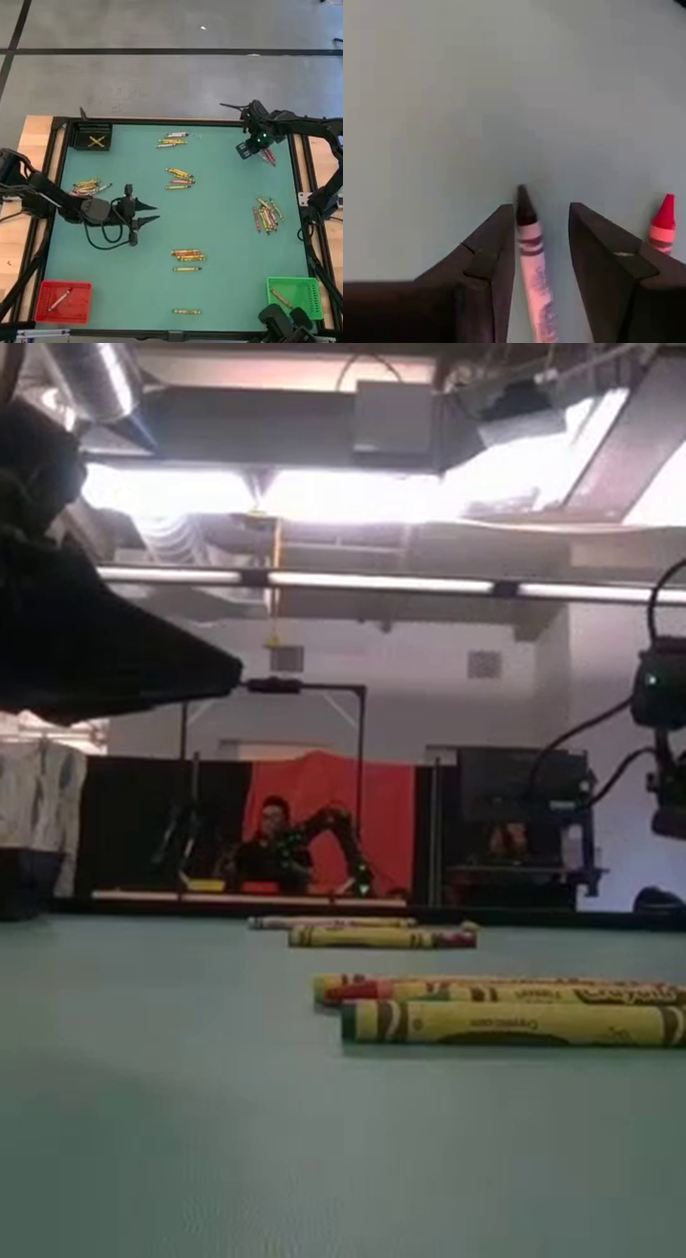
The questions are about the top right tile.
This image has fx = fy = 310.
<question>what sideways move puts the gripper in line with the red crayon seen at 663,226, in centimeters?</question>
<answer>My estimate is 4.5 cm right.</answer>
